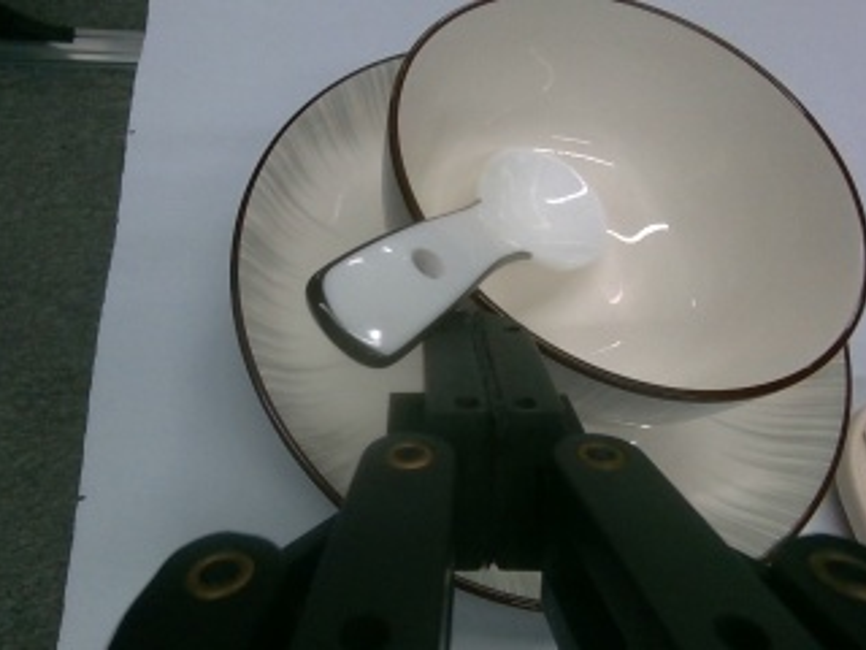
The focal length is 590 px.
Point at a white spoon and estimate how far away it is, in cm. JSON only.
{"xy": [380, 293], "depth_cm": 9.6}
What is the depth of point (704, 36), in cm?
15.9
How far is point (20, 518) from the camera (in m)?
0.746
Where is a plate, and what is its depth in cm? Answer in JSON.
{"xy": [745, 453], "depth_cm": 17.1}
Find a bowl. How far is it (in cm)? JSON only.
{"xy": [715, 304], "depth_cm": 16.8}
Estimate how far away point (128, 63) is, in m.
1.077
